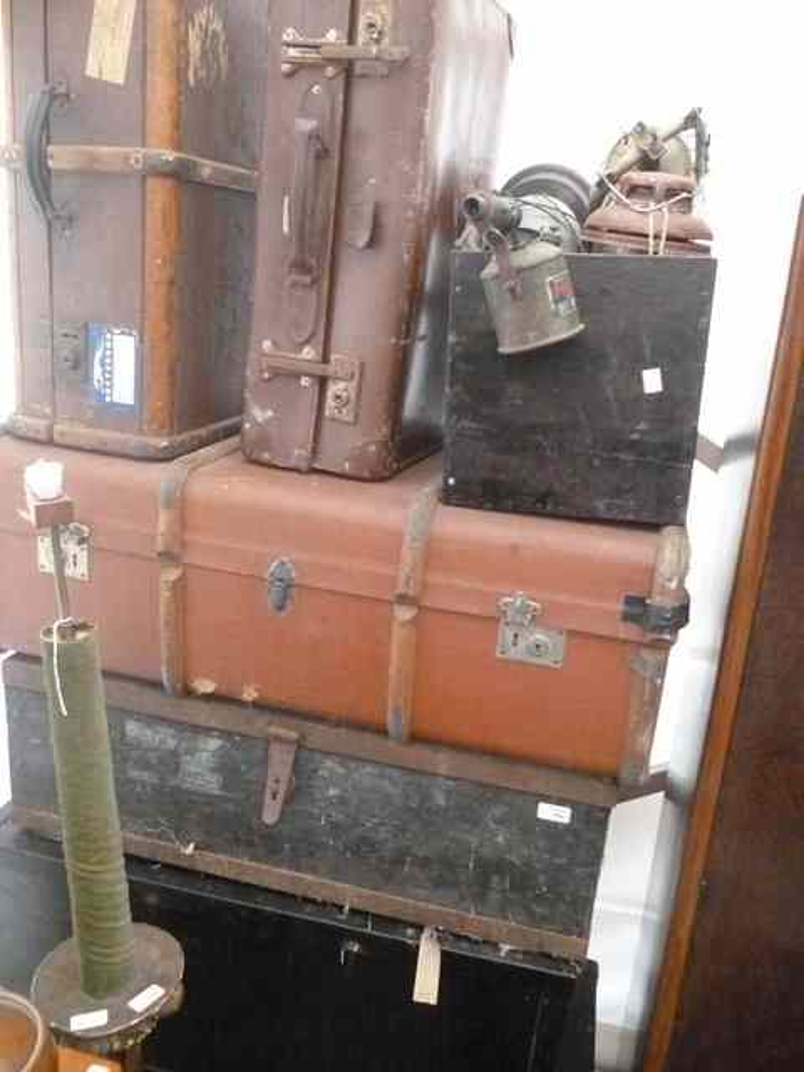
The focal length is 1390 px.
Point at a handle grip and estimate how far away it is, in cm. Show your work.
Location: (305, 201)
Edge pixels: (302, 285), (309, 119)
Apparent size = sqrt((309 - 302)**2 + (285 - 119)**2) = 166 px
Real size ~ 16.7 cm
Depth = focal length * real size / apparent size = 1390 * 16.7 / 166 = 139.8 cm
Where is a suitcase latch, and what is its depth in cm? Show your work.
Location: (340, 54)
Edge pixels: (282, 51), (409, 56)
Apparent size = sqrt((409 - 282)**2 + (56 - 51)**2) = 127 px
Real size ~ 12.6 cm
Depth = focal length * real size / apparent size = 1390 * 12.6 / 127 = 137.9 cm
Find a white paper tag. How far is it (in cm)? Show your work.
Location: (427, 968)
Edge pixels: (426, 1004), (431, 927)
Apparent size = sqrt((431 - 426)**2 + (1004 - 927)**2) = 77 px
Real size ~ 8.2 cm
Depth = focal length * real size / apparent size = 1390 * 8.2 / 77 = 148.0 cm
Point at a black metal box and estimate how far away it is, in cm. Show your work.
Location: (582, 396)
Edge pixels: (444, 499), (712, 292)
Apparent size = sqrt((712 - 444)**2 + (499 - 292)**2) = 339 px
Real size ~ 33.5 cm
Depth = focal length * real size / apparent size = 1390 * 33.5 / 339 = 137.4 cm
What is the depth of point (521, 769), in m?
1.438
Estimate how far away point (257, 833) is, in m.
1.530
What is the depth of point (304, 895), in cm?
153.0
